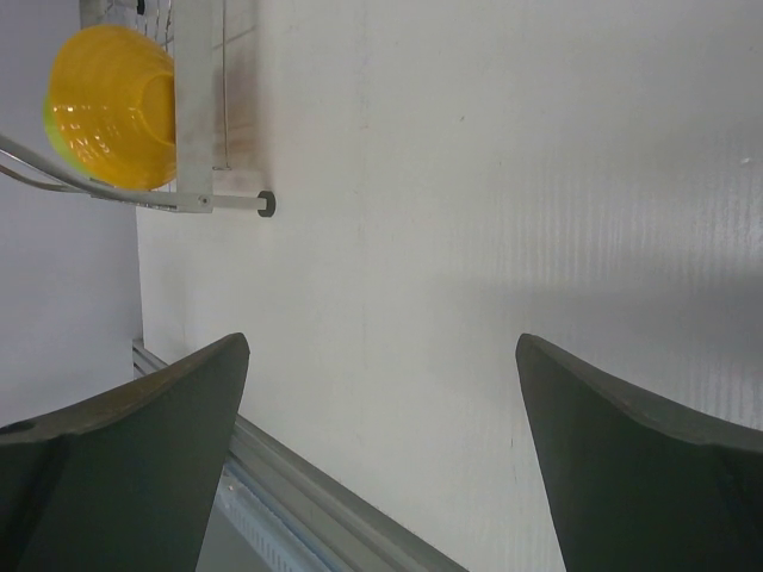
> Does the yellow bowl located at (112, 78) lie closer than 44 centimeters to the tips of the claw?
Yes.
